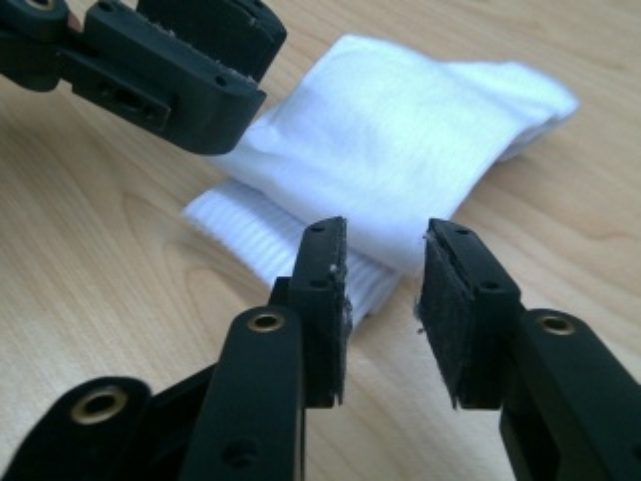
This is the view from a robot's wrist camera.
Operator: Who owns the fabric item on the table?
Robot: I can't tell who owns it from the photo.
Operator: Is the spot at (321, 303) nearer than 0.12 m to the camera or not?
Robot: yes
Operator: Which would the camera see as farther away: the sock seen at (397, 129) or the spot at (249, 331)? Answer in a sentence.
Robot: The sock seen at (397, 129) is further away.
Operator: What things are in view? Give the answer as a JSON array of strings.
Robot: ["white sock", "black gripper with two jaws in the foreground", "another black gripper at the upper left", "light wood-grain surface"]
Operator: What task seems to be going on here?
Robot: Robot grippers seem to be about to pick up or fold a white sock on a table.
